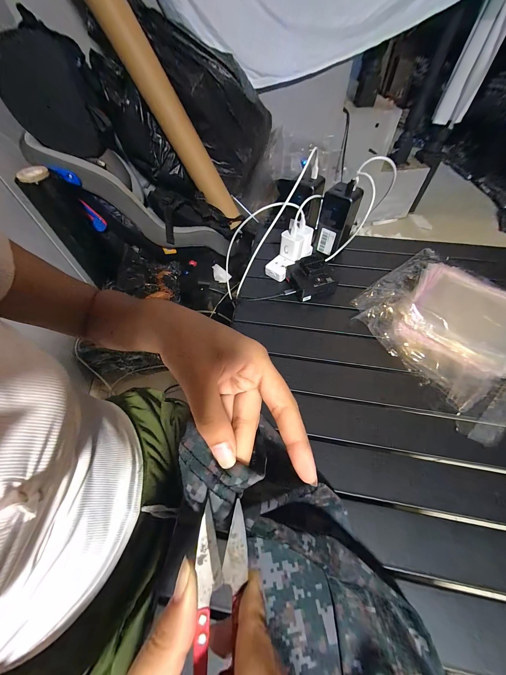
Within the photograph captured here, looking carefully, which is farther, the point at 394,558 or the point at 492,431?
the point at 492,431

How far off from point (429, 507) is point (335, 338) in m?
0.240

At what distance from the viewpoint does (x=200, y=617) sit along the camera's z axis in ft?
0.363

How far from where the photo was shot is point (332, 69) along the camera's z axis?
2.797 ft

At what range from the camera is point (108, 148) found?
649mm

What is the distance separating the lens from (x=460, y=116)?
1002 millimetres

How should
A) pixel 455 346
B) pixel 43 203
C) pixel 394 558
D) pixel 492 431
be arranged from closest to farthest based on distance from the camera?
pixel 394 558 → pixel 492 431 → pixel 455 346 → pixel 43 203

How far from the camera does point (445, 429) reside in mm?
316

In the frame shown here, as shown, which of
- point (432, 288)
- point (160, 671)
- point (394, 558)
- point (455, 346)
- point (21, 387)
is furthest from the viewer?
point (432, 288)

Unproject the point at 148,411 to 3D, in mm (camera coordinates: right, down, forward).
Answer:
(-168, 119, 384)

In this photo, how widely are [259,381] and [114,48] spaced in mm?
919

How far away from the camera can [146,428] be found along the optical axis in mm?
362

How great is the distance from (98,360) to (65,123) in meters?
0.626

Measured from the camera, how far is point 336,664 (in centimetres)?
20.9

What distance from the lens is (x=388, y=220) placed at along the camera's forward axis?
4.460 ft

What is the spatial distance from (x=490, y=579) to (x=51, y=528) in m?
0.421

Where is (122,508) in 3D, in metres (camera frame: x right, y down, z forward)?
(-0.146, 0.192, 0.267)

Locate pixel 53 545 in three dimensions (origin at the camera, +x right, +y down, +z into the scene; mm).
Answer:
(-178, 186, 212)

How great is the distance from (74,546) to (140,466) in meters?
0.093

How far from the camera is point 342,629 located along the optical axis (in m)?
0.217

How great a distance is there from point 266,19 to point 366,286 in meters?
1.026

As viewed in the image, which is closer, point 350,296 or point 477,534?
point 477,534

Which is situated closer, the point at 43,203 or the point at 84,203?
the point at 43,203
